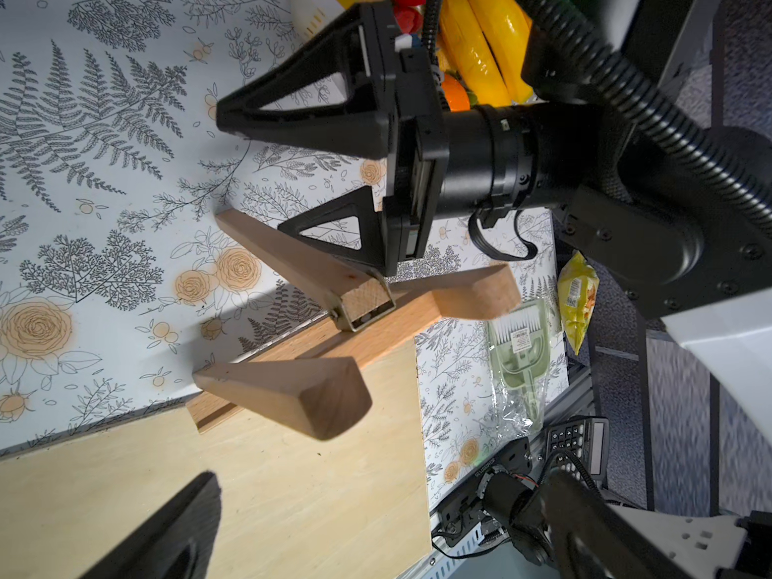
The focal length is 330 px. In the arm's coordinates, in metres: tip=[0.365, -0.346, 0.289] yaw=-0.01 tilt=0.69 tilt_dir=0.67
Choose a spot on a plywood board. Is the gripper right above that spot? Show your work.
Plywood board: at (5, 527)
Going straight down, the gripper lands at: (229, 338)
Gap right in the image ≈ -0.154 m
Gap up in the image ≈ -0.118 m
Image right, in the arm's axes = (cos(yaw), sin(yaw)) = (cos(-0.01), sin(-0.01)) = (1.000, -0.010)
Image up, in the arm's axes = (-sin(yaw), cos(yaw)) = (0.010, 1.000)
Move = gap right × image right + gap up × image up = -0.154 × (1.000, -0.010) + (-0.118) × (0.010, 1.000) = (-0.155, -0.116) m
Goal = tip + move = (0.365, -0.346) + (-0.155, -0.116) = (0.210, -0.462) m
Distance to move = √((-0.155)² + (-0.116)²) = 0.194 m
Lined up (within 0.02 m)? 0.194 ≥ 0.02, so no
